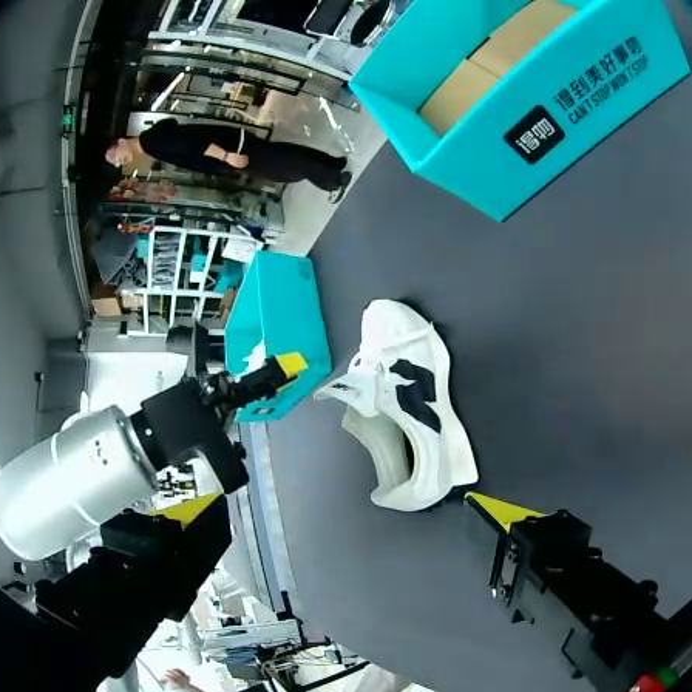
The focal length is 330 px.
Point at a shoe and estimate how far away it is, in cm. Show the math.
Pixel: (393, 385)
Endpoints: (351, 432), (448, 378)
Apparent size = √((448 - 351)² + (432 - 378)²) = 111 px
Physical size ≈ 13.8 cm
Depth = focal length × physical size / apparent size = 330 × 13.8 / 111 = 41.0 cm
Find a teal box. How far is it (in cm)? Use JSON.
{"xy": [277, 312], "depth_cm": 63.5}
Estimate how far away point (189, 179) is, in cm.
280.9
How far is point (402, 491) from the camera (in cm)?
34.2
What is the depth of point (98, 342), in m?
4.105
